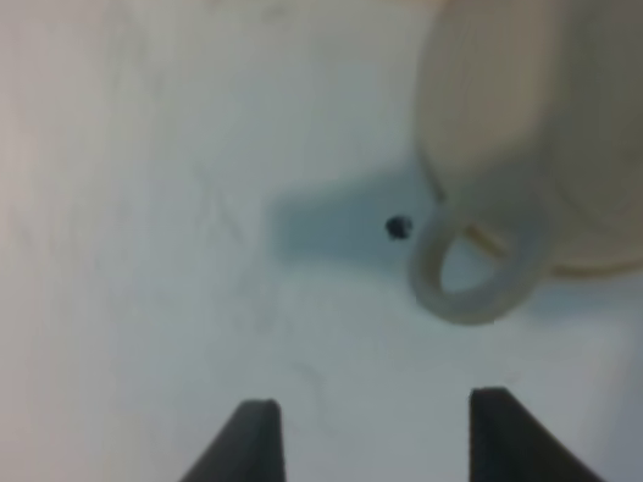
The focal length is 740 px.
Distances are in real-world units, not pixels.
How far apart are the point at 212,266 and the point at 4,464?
0.090m

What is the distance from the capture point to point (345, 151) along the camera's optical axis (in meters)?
0.217

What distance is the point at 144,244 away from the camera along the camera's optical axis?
0.719 feet

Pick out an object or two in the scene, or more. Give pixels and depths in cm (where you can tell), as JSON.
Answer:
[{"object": "brown teapot", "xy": [582, 105]}, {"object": "loop handle", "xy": [475, 272], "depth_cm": 23.1}]

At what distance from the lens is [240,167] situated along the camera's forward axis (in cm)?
21.5

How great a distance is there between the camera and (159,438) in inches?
9.33

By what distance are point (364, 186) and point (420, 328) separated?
0.050m

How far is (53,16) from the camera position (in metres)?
0.199

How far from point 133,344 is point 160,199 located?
46 millimetres

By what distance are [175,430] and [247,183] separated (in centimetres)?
8.2

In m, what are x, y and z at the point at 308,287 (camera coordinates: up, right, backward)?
(-0.014, -0.004, -0.228)

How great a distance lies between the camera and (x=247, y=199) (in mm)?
218

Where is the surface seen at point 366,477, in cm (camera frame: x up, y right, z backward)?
(-7.9, 1.5, -24.9)

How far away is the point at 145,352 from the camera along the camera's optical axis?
22.9 cm

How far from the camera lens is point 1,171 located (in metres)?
0.209
